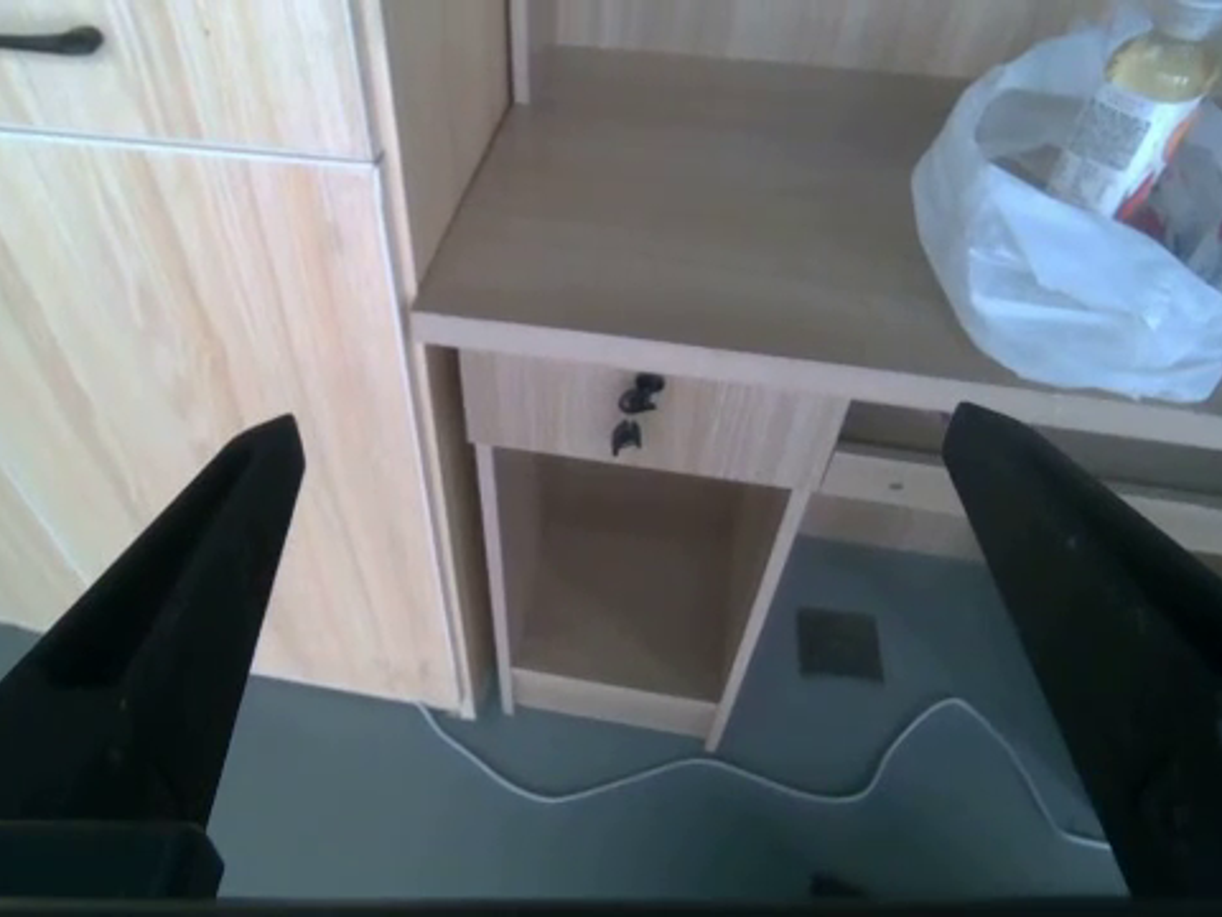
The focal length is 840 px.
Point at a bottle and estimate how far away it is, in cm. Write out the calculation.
Pixel: (1162, 72)
Endpoints: (1105, 77), (1189, 125)
Size in pixels = sqrt((1189 - 1105)^2 + (125 - 77)^2) = 97 px
True size ≈ 6.5 cm
Distance = focal length * true size / size in pixels = 840 * 6.5 / 97 = 56.3 cm
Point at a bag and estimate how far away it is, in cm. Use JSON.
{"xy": [1093, 314], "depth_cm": 48.5}
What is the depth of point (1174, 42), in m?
0.533
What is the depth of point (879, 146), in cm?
72.3
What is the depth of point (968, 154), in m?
0.532
